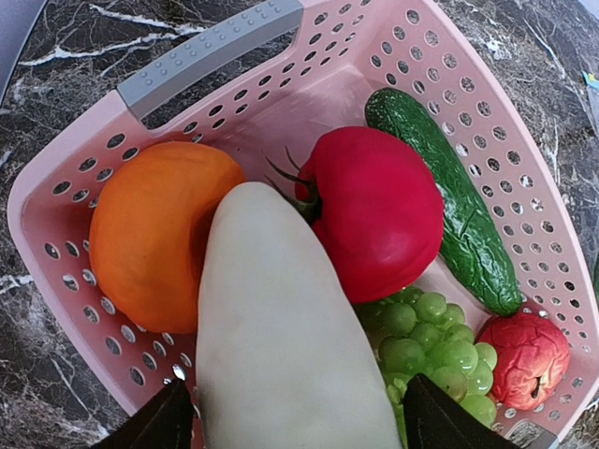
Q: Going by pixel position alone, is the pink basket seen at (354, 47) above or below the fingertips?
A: above
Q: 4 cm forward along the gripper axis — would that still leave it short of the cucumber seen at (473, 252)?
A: yes
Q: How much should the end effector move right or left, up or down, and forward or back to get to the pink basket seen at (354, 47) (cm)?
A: 3 cm to the right, 12 cm up, 14 cm forward
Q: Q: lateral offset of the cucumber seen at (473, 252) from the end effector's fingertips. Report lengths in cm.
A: 10 cm to the right
